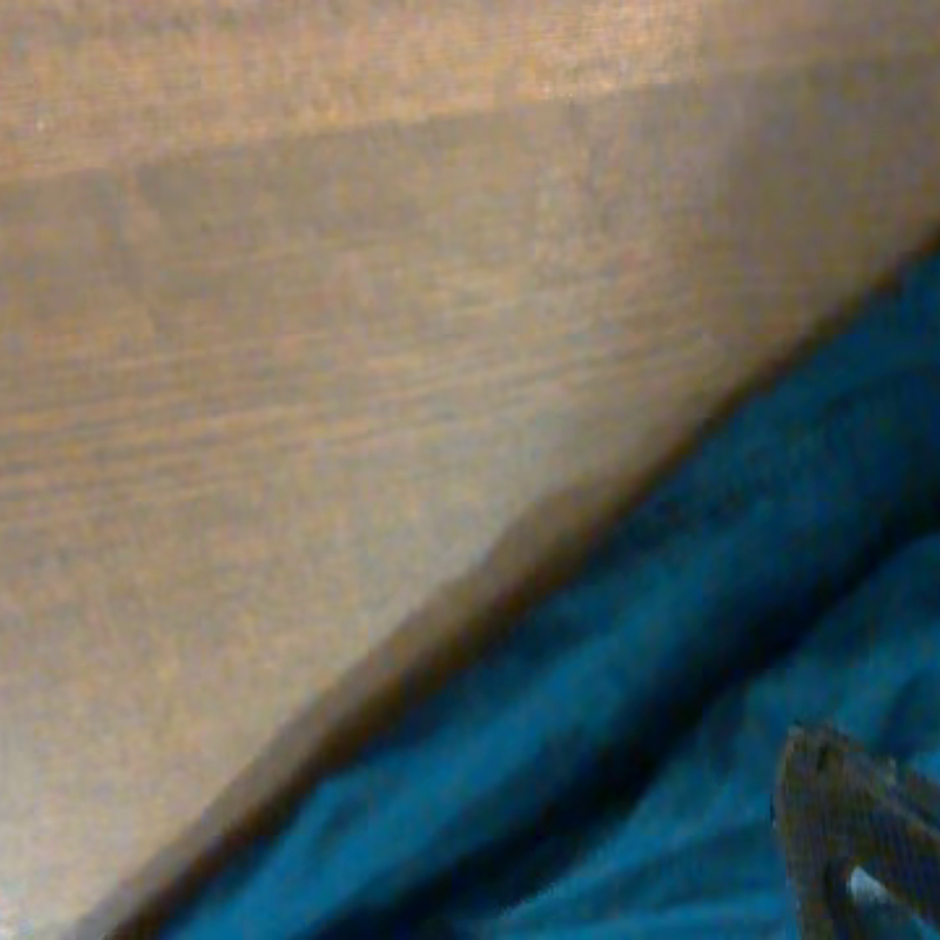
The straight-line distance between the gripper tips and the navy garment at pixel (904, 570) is 287 mm.
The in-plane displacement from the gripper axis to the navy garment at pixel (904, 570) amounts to 194 mm right and 94 mm down.
